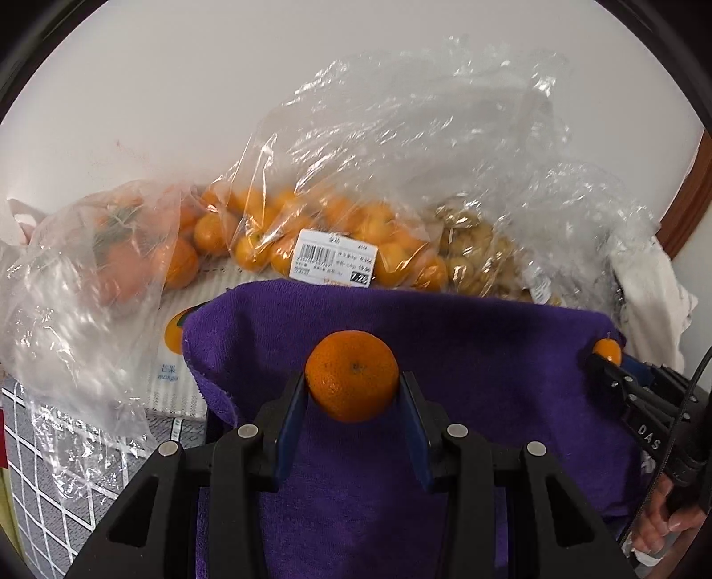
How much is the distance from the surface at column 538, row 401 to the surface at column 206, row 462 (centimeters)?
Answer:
21.1 cm
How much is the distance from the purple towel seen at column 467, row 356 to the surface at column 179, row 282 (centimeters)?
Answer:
21.9 cm
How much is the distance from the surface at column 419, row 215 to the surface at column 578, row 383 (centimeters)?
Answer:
20.5 cm
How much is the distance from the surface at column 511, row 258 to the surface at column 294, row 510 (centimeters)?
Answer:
22.9 cm
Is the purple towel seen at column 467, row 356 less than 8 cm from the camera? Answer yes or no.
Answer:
no
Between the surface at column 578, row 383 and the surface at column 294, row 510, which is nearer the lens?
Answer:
the surface at column 294, row 510
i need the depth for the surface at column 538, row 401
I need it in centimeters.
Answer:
16.3 cm
